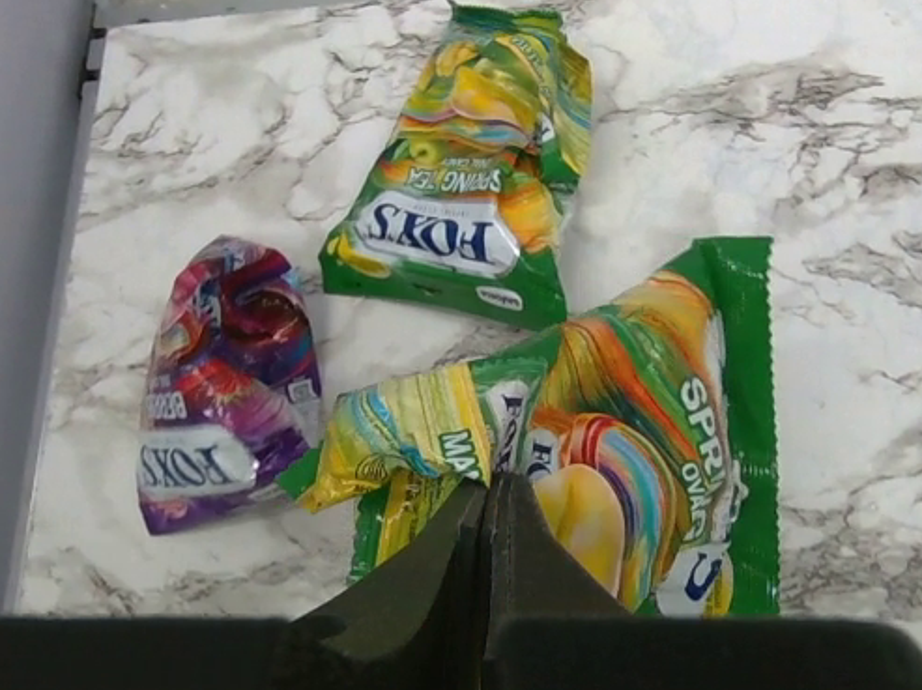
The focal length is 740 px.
Input: Imagine someone sliding the purple packet seen at (221, 380) over to the large green-yellow packet seen at (653, 445). Right or left, in the image?
Output: right
Input: Is the purple packet seen at (221, 380) too wide for a 8 inches grip?
Output: no
Input: The large green-yellow packet seen at (653, 445) doesn't move, so does the purple packet seen at (221, 380) have to travel farther from the camera or closer to the camera to get to it?
Output: closer
